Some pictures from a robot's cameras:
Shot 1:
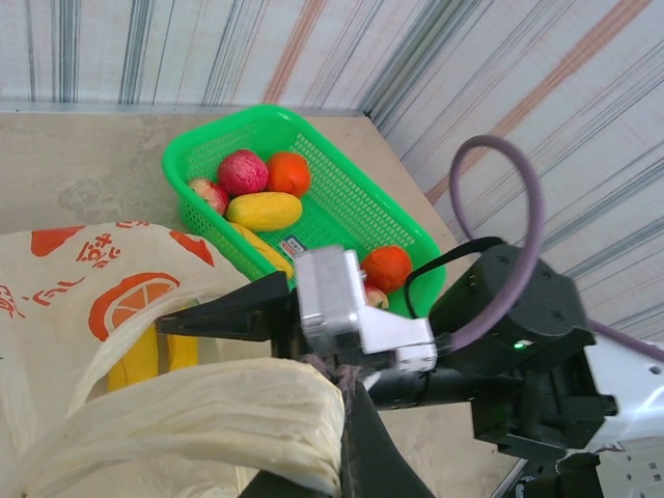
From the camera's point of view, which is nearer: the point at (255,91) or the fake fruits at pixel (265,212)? fake fruits at pixel (265,212)
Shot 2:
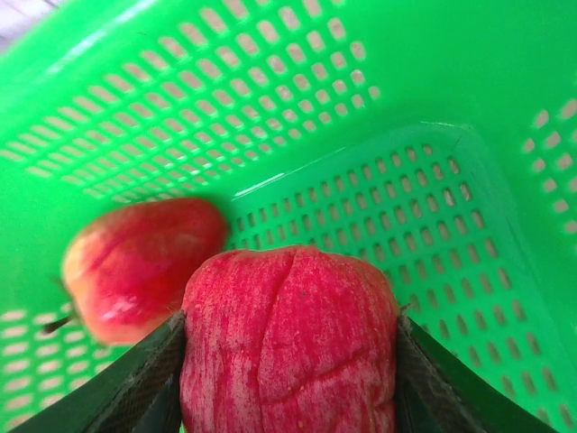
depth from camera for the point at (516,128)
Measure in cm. 12.9
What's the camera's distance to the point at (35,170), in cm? 13.4
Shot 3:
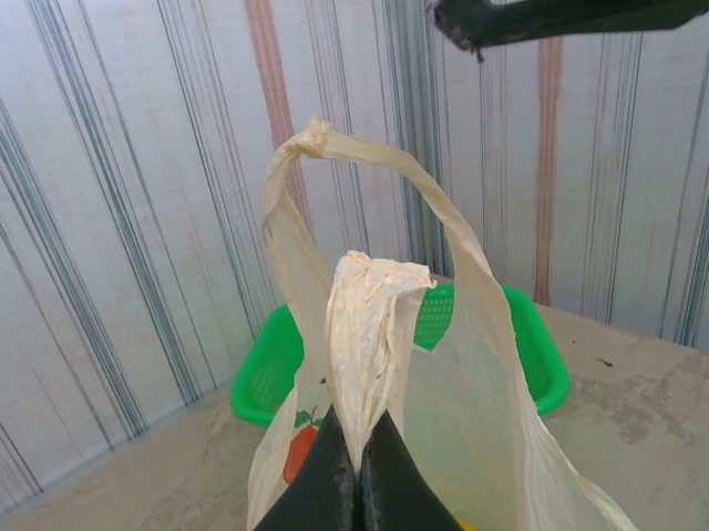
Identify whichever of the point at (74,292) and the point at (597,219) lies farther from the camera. point at (597,219)
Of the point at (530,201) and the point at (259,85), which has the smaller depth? point at (259,85)
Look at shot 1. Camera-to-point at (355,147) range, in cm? 84.5
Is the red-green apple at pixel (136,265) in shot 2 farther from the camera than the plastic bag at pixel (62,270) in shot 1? No.
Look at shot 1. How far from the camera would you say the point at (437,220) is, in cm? 84.1
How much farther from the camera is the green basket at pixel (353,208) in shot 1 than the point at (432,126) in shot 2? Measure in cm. 50.3
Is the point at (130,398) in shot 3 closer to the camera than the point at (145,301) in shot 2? No.
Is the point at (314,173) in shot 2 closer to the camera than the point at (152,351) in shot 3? Yes.
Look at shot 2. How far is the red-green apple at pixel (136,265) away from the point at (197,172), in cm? 4.7
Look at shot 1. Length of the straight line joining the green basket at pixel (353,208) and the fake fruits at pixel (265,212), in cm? 16.1
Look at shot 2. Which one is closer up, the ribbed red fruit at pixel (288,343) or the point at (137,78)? ribbed red fruit at pixel (288,343)
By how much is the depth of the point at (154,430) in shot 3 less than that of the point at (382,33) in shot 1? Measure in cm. 17.2
